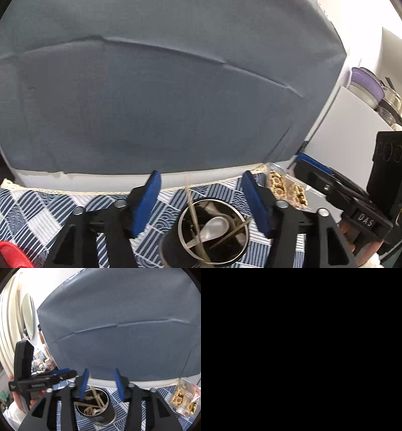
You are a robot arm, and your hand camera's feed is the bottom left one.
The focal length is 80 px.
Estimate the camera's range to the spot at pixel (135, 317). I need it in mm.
228 mm.
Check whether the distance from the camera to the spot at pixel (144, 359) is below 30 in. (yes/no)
Yes.
